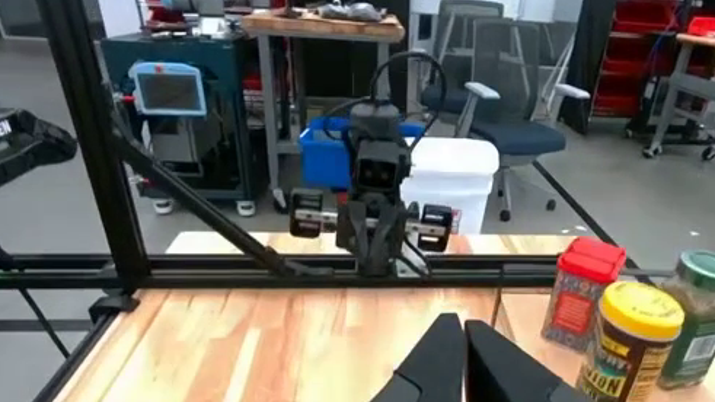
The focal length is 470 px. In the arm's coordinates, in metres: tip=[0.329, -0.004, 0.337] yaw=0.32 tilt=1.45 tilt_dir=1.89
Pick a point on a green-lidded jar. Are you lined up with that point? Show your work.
Green-lidded jar: at (701, 315)
Going straight down, the gripper lands: below the picture
Gap right in the picture ≈ 0.201 m
Gap up in the picture ≈ 0.199 m
Picture right, in the arm's axes = (cos(yaw), sin(yaw)) = (cos(0.32), sin(0.32)) = (0.949, 0.315)
Picture up, in the arm's axes = (-sin(yaw), cos(yaw)) = (-0.315, 0.949)
Move = gap right · picture right + gap up · picture up = 0.201 · (0.949, 0.315) + 0.199 · (-0.315, 0.949) = (0.128, 0.252) m
Goal = tip + move = (0.329, -0.004) + (0.128, 0.252) = (0.457, 0.248) m
Length of the move = √(0.128² + 0.252²) = 0.283 m
Lined up (within 0.02 m)? 0.283 ≥ 0.02, so no
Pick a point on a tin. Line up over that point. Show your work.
Tin: at (583, 289)
Going straight down, the gripper lands: below the picture
Gap right in the picture ≈ 0.128 m
Gap up in the picture ≈ 0.243 m
Picture right, in the arm's axes = (cos(yaw), sin(yaw)) = (cos(0.32), sin(0.32)) = (0.949, 0.315)
Picture up, in the arm's axes = (-sin(yaw), cos(yaw)) = (-0.315, 0.949)
Move = gap right · picture right + gap up · picture up = 0.128 · (0.949, 0.315) + 0.243 · (-0.315, 0.949) = (0.045, 0.271) m
Goal = tip + move = (0.329, -0.004) + (0.045, 0.271) = (0.374, 0.267) m
Length of the move = √(0.045² + 0.271²) = 0.275 m
Lined up before moving (within 0.02 m)? 0.275 ≥ 0.02, so no
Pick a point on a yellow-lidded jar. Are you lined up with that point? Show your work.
Yellow-lidded jar: at (632, 345)
Going straight down, the gripper lands: below the picture
Gap right in the picture ≈ 0.124 m
Gap up in the picture ≈ 0.141 m
Picture right, in the arm's axes = (cos(yaw), sin(yaw)) = (cos(0.32), sin(0.32)) = (0.949, 0.315)
Picture up, in the arm's axes = (-sin(yaw), cos(yaw)) = (-0.315, 0.949)
Move = gap right · picture right + gap up · picture up = 0.124 · (0.949, 0.315) + 0.141 · (-0.315, 0.949) = (0.073, 0.173) m
Goal = tip + move = (0.329, -0.004) + (0.073, 0.173) = (0.402, 0.169) m
Length of the move = √(0.073² + 0.173²) = 0.188 m
Lined up (within 0.02 m)? 0.188 ≥ 0.02, so no
